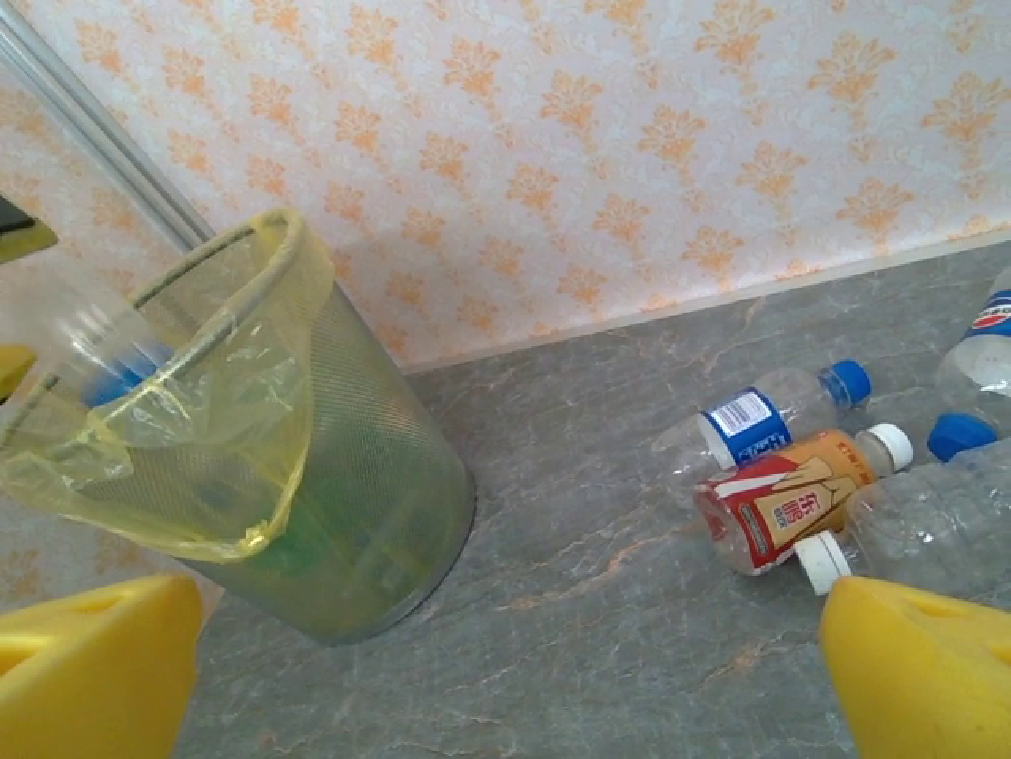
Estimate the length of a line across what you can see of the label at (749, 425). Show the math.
True size ≈ 4.1 cm
Endpoints: (722, 441), (776, 411)
Apparent size = √((776 − 722)² + (441 − 411)²) = 62 px
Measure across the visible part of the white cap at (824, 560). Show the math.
True size ≈ 2.1 cm
Endpoints: (806, 570), (841, 552)
Apparent size = √((841 − 806)² + (570 − 552)²) = 39 px
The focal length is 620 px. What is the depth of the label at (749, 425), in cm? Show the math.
Depth = focal length × true size / apparent size = 620 × 4.1 / 62 = 41.0 cm
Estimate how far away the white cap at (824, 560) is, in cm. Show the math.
Depth = focal length × true size / apparent size = 620 × 2.1 / 39 = 33.4 cm
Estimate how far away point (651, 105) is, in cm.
53.2
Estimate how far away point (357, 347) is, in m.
0.461
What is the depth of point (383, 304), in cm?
78.9
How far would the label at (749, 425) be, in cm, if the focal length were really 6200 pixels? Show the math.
Depth = focal length × true size / apparent size = 6200 × 4.1 / 62 = 410.0 cm
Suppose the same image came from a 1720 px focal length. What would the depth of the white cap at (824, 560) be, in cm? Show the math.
Depth = focal length × true size / apparent size = 1720 × 2.1 / 39 = 92.6 cm
